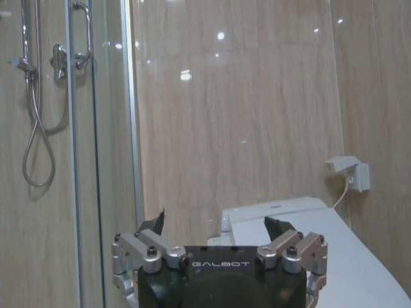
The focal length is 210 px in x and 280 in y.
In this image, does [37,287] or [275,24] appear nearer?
[37,287]

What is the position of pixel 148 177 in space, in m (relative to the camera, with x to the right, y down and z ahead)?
(-0.280, 0.069, 0.998)

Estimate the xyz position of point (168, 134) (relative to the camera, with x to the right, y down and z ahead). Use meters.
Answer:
(-0.194, -0.090, 1.026)

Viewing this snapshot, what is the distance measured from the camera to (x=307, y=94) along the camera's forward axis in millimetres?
1098

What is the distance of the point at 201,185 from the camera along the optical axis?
101.1cm

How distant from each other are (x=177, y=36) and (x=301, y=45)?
670 mm

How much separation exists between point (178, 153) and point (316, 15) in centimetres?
95.0

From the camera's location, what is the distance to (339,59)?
1.112 metres

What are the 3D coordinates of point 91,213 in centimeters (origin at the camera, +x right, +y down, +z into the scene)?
(-33.5, 12.1, 60.2)

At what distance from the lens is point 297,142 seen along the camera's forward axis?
1070 millimetres

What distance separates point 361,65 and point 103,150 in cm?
113.6

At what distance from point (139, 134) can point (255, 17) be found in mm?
770

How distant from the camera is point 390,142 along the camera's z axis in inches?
32.90

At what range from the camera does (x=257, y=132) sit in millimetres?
1062

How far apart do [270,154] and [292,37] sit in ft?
1.653

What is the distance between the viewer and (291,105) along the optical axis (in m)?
1.087

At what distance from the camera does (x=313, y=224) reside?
705 mm

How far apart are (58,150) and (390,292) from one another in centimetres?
128.0

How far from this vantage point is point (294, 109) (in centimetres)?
108.6
